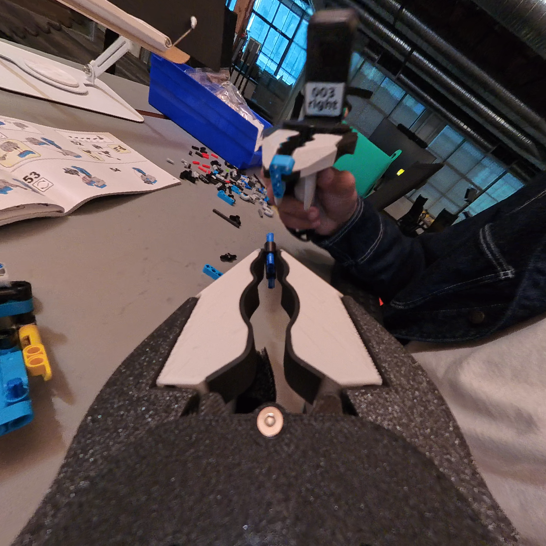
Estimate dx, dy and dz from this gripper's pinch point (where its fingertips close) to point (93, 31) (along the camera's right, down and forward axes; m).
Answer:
(-2.231, -2.979, 2.689)

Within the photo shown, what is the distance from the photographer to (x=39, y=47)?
194.5 cm

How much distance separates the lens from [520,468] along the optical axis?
191 mm

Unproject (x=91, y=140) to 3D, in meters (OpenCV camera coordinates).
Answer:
(-0.242, -0.177, 0.307)

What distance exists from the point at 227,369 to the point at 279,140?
0.191 m

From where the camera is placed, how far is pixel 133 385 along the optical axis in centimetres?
6.2

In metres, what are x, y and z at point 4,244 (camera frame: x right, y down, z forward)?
(-0.193, -0.020, 0.165)

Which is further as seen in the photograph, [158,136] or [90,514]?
[158,136]

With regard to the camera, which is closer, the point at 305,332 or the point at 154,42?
the point at 305,332

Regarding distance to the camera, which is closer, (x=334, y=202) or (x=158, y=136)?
(x=334, y=202)

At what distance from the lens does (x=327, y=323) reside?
8.2cm

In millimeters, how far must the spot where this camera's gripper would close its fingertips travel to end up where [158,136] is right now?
440

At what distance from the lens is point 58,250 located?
0.183m

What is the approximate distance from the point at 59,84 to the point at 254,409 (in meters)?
0.535

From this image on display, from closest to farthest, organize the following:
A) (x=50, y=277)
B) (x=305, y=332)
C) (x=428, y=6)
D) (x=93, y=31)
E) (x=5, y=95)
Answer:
(x=305, y=332), (x=50, y=277), (x=5, y=95), (x=93, y=31), (x=428, y=6)

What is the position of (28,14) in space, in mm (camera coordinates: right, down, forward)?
(-2306, -2438, 2157)

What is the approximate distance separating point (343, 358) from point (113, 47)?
584mm

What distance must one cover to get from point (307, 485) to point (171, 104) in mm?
683

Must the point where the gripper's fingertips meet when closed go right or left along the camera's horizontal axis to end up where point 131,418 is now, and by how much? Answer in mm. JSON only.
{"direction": "left", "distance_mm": 34}

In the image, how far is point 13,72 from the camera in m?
0.318

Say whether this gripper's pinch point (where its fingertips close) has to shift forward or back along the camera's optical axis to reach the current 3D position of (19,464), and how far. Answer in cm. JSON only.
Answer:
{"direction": "back", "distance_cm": 4.9}

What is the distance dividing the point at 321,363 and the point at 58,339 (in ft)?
0.549

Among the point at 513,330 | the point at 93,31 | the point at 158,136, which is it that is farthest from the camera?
the point at 93,31

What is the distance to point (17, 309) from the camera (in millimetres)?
121

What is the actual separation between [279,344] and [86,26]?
460.8 cm

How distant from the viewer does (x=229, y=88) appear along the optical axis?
565 mm

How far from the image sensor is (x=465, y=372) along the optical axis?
26.2 centimetres
